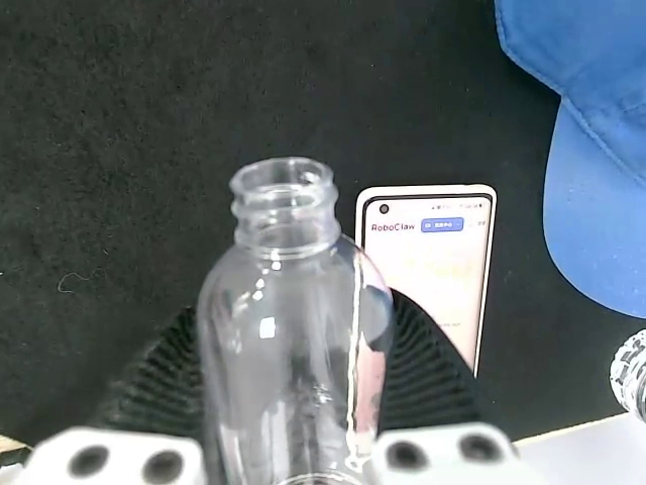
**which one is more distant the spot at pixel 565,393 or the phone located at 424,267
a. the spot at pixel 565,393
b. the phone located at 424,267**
a

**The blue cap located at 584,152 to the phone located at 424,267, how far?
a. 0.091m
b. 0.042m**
a

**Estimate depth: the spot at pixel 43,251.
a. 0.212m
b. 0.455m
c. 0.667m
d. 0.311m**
a

